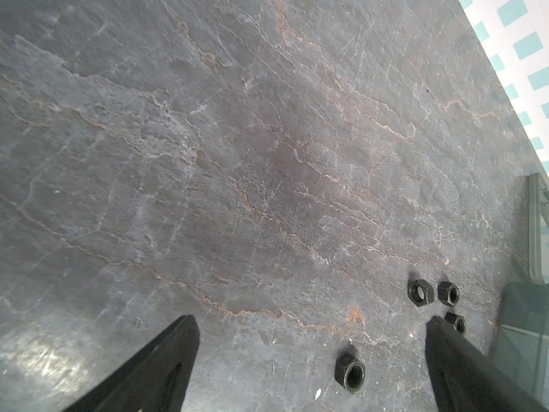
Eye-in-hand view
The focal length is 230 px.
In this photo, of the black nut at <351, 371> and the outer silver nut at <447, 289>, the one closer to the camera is the black nut.
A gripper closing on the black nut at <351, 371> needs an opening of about 2.5 cm.
